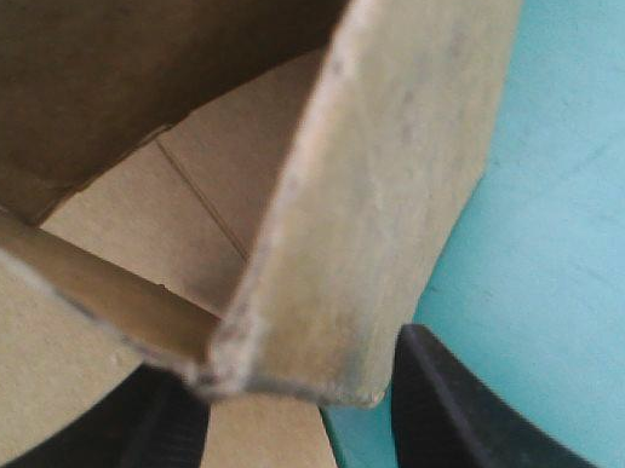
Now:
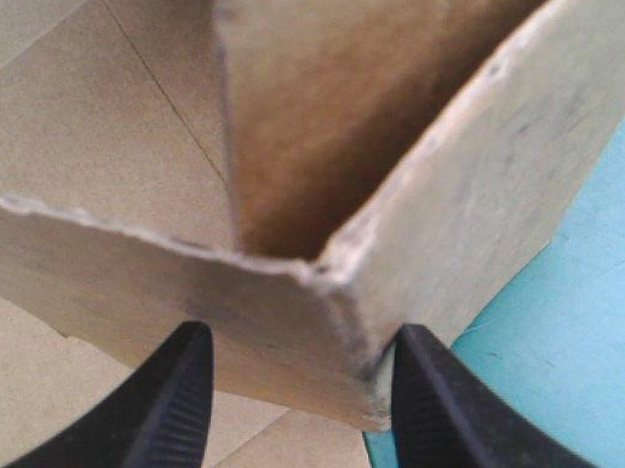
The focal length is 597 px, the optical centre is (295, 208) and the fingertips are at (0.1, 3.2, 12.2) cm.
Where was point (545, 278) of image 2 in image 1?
[486, 209]
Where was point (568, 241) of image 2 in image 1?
[502, 168]
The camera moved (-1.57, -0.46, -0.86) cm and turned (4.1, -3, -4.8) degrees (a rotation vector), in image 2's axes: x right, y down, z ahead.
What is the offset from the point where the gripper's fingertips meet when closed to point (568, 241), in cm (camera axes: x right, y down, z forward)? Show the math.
Same point in image 1: (502, 168)
Lens distortion: small
Without the rotation = (502, 168) rotated by (-4.1, 3, 4.8) degrees = (538, 229)
Disparity in x = 538 - 568 = -30 px
Pixels from centre = 538 - 295 = 243 px
Depth = (focal length × move right - pixels from centre × move ahead) / disparity = (597 × (-1.57) - 243 × (-0.86)) / (-30) = (-937.29 - (-208.98)) / (-30) = -728.31 / (-30) = 24.3 cm
Right of the camera = (x - centre x) × depth / focal length = (568 - 295) × 24.3 / 597 = 11.1 cm
Down from the camera = (y - centre y) × depth / focal length = (241 - 208) × 24.3 / 597 = 1.3 cm
From the fingertips = (right, down, depth) - fingertips = (11.1, 1.3, 24.3) - (0.1, 3.2, 12.2) = (11.0, -1.9, 12.1) cm
Between the fingers? no
